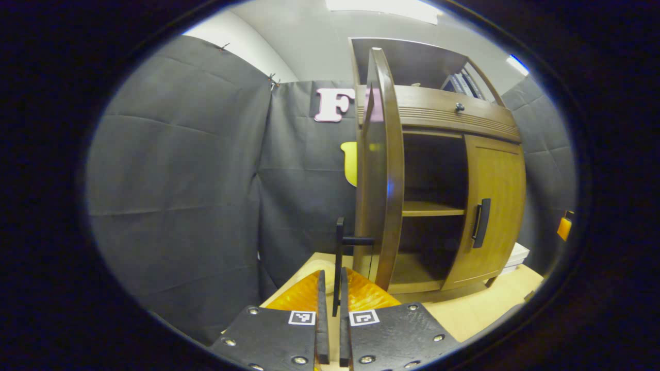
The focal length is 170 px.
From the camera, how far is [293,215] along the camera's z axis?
3.435ft

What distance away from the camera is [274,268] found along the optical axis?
1049mm

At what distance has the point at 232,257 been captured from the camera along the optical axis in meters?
0.747

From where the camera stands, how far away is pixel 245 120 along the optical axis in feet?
2.848

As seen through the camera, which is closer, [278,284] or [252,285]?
[252,285]

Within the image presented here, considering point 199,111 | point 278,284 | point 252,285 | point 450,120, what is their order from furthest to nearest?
point 278,284, point 252,285, point 199,111, point 450,120

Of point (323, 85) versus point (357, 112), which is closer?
point (357, 112)

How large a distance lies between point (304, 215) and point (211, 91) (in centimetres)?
104.8

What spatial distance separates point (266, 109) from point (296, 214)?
91.7cm

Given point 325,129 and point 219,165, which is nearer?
point 219,165

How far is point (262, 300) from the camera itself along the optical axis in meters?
0.893

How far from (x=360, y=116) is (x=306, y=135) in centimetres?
72.2

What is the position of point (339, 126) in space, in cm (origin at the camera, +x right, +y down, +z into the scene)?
(7.5, -47.8, 103.8)

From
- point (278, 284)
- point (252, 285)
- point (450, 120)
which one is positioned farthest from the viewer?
point (278, 284)

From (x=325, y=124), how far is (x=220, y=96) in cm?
72.1

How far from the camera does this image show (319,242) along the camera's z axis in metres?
1.051

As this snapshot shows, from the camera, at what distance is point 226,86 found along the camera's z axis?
0.665 meters

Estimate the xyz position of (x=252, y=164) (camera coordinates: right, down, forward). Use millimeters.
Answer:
(-480, -179, 962)

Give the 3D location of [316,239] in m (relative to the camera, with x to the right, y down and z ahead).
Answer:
(-0.077, 0.386, 1.050)

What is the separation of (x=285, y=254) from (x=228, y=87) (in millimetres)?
1312

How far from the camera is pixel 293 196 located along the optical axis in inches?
41.07

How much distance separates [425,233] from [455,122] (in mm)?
594

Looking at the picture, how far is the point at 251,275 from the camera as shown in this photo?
847 millimetres
